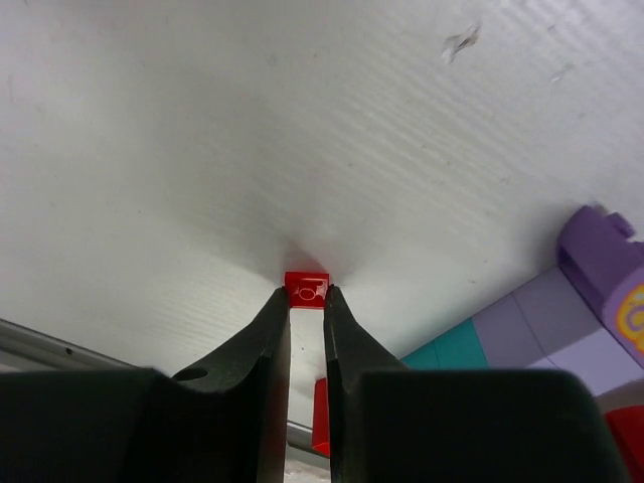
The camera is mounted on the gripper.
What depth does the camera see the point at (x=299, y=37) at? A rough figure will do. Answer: Approximately 10 centimetres.
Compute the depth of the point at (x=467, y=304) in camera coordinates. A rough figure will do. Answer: Roughly 16 centimetres from the viewpoint.
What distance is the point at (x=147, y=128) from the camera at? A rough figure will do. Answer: Maybe 12 centimetres.
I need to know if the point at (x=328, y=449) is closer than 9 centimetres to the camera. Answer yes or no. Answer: No
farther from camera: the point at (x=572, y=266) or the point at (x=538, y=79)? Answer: That would be the point at (x=572, y=266).
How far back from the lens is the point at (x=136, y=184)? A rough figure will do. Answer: Maybe 13 centimetres.
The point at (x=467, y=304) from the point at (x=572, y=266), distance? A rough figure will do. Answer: Approximately 4 centimetres.
